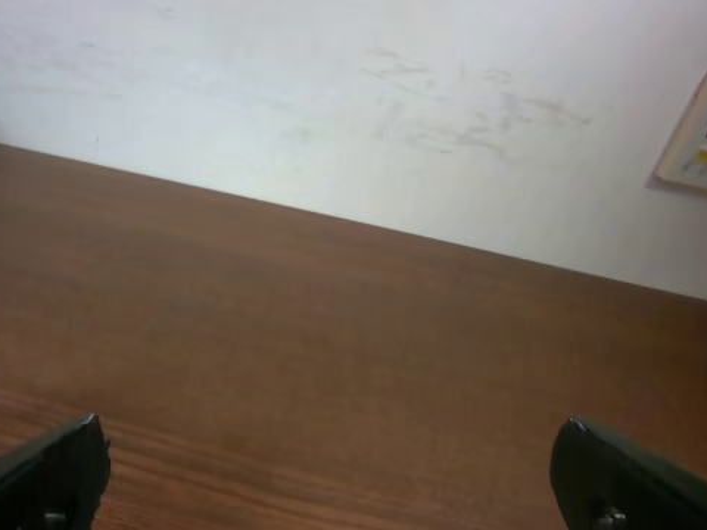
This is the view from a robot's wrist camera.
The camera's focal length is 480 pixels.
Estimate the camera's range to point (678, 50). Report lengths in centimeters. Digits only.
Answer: 50.9
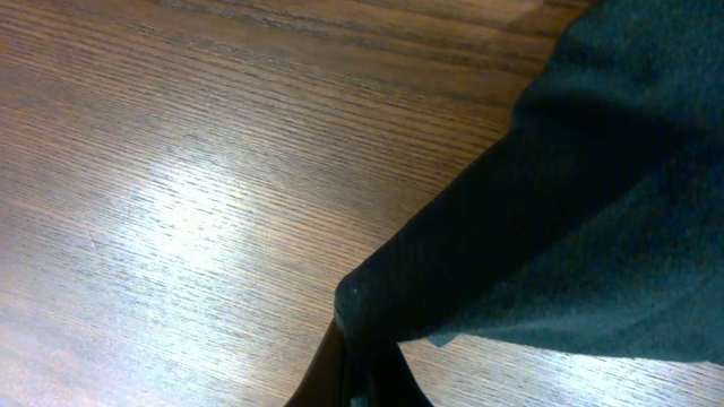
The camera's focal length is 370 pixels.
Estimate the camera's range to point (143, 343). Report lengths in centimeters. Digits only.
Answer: 21.0
